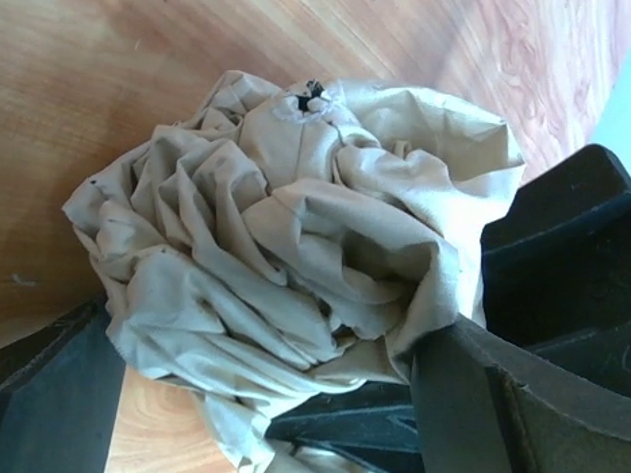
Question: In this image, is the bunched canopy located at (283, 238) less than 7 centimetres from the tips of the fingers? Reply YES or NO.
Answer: YES

